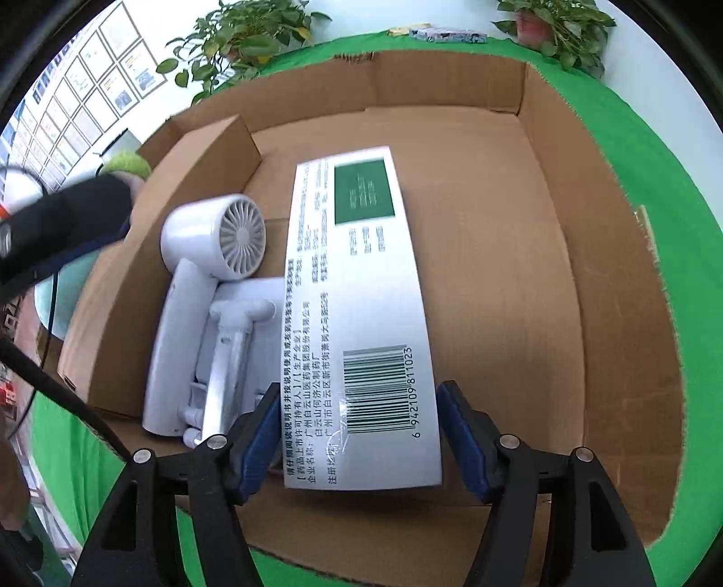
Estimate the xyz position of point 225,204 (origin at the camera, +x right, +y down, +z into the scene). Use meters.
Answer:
(-0.084, -0.067, 0.146)

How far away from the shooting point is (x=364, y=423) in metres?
0.10

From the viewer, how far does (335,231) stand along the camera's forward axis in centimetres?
14.1

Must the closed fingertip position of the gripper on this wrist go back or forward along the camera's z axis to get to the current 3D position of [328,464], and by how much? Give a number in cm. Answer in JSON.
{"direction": "back", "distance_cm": 3.1}

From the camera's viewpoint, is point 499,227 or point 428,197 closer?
point 499,227

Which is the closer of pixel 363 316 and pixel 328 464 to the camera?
pixel 328 464

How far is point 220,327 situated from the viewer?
149mm

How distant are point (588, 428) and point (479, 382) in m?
0.07

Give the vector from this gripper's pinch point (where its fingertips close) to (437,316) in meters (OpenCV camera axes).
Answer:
(0.040, -0.035, 0.021)

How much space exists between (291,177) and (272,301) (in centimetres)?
14.1

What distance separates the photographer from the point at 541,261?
0.15 meters

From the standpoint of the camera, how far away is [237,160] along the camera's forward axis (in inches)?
8.51

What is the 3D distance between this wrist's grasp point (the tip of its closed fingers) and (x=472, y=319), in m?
0.07

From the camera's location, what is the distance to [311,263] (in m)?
0.14

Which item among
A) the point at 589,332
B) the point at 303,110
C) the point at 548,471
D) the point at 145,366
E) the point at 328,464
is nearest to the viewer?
the point at 548,471

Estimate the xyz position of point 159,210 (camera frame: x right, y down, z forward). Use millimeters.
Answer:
(-145, -73, 149)

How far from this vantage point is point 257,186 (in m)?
0.23

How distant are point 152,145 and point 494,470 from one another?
466 mm

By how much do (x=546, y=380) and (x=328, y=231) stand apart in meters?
0.14

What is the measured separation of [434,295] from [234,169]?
21.2 cm

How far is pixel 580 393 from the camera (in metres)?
0.11

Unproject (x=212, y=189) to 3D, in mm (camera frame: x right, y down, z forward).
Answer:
(-127, -104, 193)

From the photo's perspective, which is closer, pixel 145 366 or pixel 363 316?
pixel 363 316

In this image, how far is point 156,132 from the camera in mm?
242

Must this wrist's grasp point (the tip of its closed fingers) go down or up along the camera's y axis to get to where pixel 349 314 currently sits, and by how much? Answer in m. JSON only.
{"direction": "up", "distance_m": 0.036}

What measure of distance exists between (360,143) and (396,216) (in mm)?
144

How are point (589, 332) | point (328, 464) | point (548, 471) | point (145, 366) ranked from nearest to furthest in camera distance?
point (548, 471) < point (328, 464) < point (589, 332) < point (145, 366)
